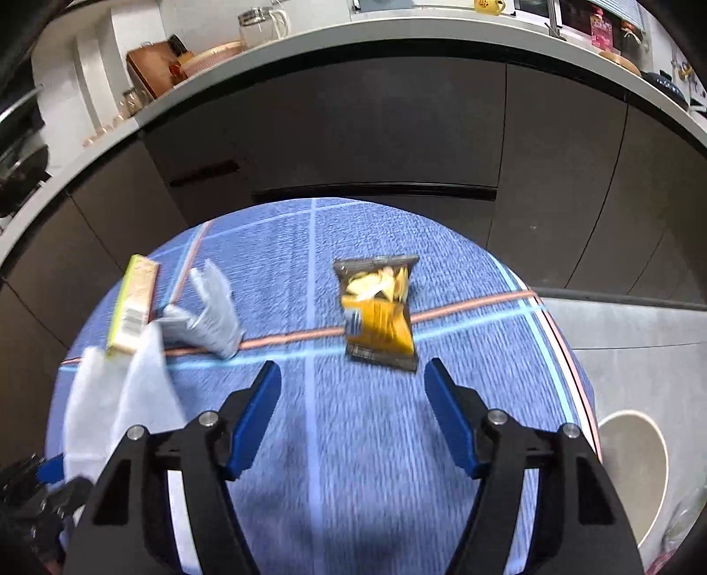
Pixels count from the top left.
(1) How far into the scene is the yellow-and-black foil snack packet, counting from the camera (mm)? Roughly is fine. Say it as you would aloud. (Use "N/A" if it's out of view.)
Solution: One hundred forty-five millimetres
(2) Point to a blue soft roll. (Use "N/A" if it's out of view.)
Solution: N/A
(3) Camera-wise, the point at (134, 202) or the point at (255, 515), which is closer?
Solution: The point at (255, 515)
